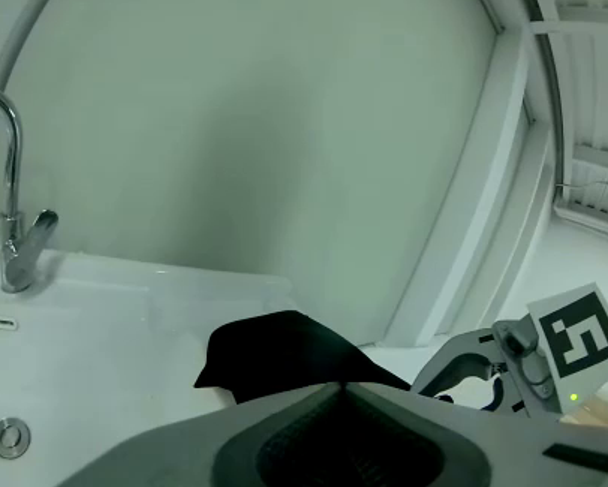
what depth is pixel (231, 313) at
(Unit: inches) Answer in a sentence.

Pixel (231, 313) has a depth from the camera of 16.4 inches.

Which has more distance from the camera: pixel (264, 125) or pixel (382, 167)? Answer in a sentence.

Between pixel (382, 167) and pixel (264, 125), the more distant from the lens is pixel (382, 167).

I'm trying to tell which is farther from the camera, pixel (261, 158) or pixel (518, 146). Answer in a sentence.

Seen from the camera, of pixel (261, 158) and pixel (518, 146) the further one is pixel (518, 146).

